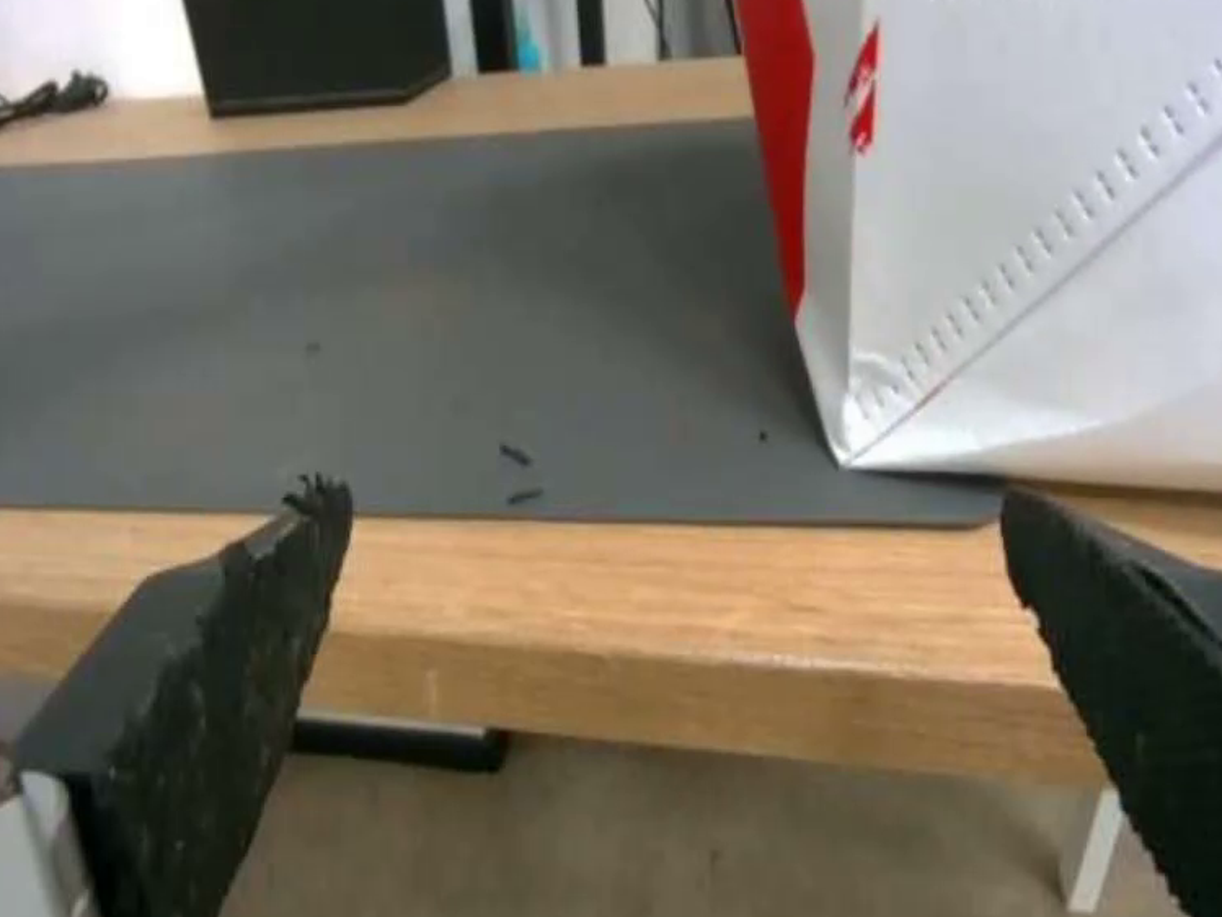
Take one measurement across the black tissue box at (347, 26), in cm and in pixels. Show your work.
Physical span: about 22.9 cm
Edge pixels: (195, 44), (445, 16)
Apparent span = sqrt((445 - 195)^2 + (44 - 16)^2) = 252 px
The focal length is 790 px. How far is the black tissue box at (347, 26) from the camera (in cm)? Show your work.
Depth = focal length * physical span / apparent span = 790 * 22.9 / 252 = 71.8 cm
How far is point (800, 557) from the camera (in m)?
0.230
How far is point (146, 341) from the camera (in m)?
0.372
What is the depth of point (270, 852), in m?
1.196
